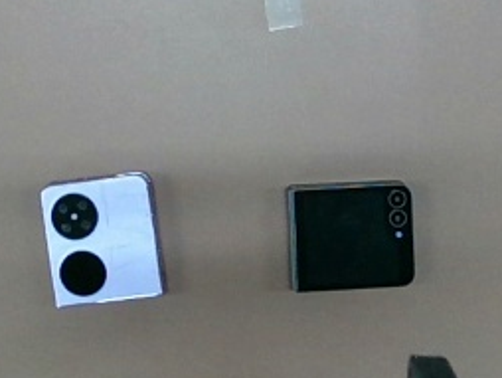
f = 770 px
Q: Moving the lavender phone at (103, 240) away from the photo's centre by pulling: which side is the puller on, left or right?
A: left
Q: Turning the picture 90 degrees clockwise into portrait, which half would hold the flip phone at (348, 236), the top or bottom?
A: bottom
Q: Sorting the lavender phone at (103, 240) and the flip phone at (348, 236) by pixel x in ascending order, which comes first, the flip phone at (348, 236) or the lavender phone at (103, 240)?
A: the lavender phone
